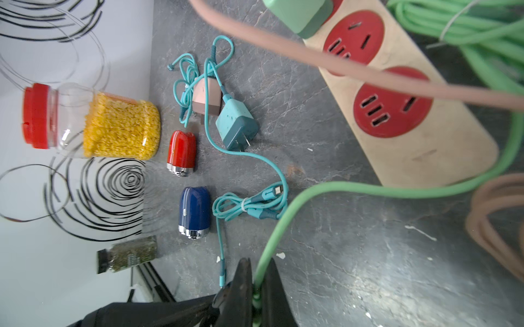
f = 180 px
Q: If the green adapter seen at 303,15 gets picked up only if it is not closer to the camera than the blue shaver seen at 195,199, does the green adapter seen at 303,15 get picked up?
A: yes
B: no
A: B
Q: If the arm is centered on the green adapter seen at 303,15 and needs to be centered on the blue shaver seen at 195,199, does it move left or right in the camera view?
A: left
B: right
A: A
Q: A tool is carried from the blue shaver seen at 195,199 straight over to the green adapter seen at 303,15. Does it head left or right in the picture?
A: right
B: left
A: A
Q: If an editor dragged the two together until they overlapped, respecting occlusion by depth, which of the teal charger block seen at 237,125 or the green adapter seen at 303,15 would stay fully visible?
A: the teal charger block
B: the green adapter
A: B
